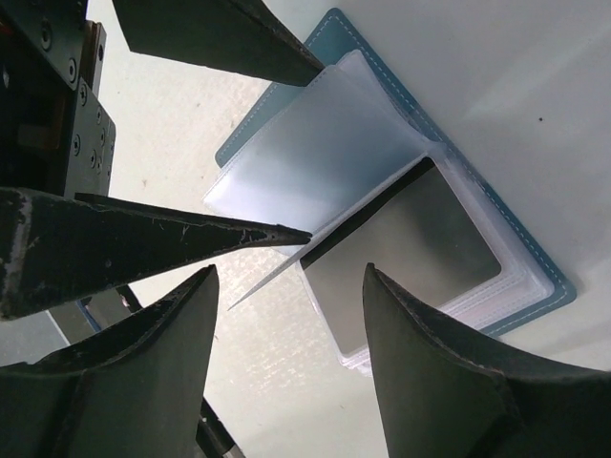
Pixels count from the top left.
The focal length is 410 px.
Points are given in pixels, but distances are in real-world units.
the spot at column 221, row 345 distance from the spot at column 94, row 194 ... 187 mm
depth reading for the spot at column 64, row 190 ... 114 mm
the spot at column 134, row 405 to the spot at column 64, row 190 dist ... 73 mm
farther-by the spot at column 221, row 345 vs the spot at column 94, row 194 ... 162 mm
